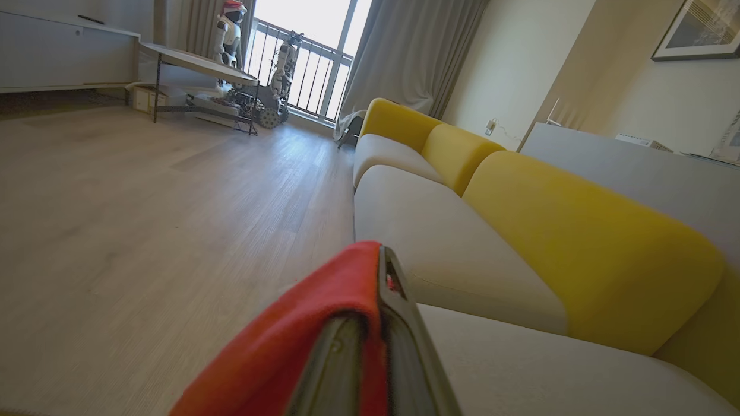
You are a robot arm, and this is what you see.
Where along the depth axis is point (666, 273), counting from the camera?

About 26.1 in.

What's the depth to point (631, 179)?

About 43.2 in.

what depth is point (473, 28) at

About 143.2 in.

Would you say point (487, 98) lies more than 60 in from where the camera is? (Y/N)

Y.

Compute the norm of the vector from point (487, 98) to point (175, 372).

About 113.0 in.

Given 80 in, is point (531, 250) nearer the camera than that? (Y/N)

Y.

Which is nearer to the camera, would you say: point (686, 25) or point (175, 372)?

Point (175, 372).

